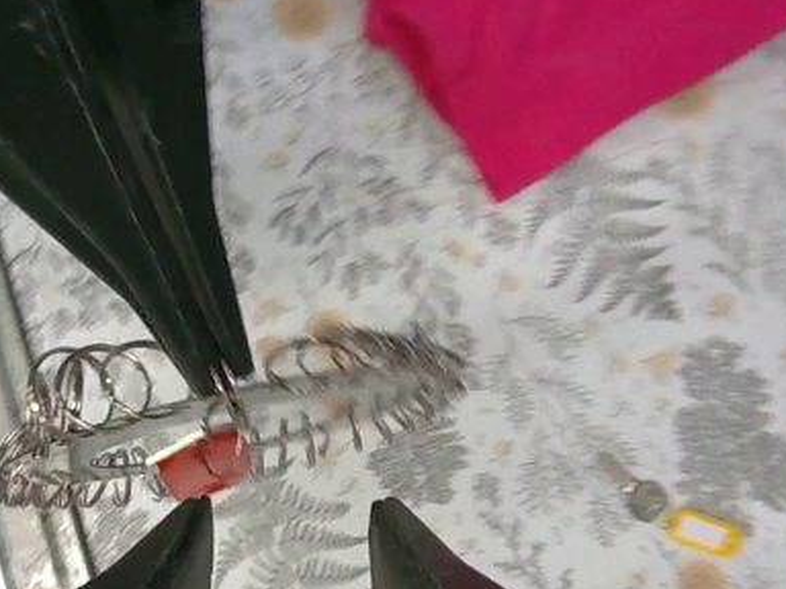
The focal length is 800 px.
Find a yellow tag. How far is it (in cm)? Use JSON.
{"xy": [690, 528], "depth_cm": 49.9}
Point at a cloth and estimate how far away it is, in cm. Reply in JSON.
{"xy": [541, 23], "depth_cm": 51.9}
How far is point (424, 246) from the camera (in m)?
0.519
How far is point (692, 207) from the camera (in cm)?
53.3
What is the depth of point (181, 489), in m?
0.193
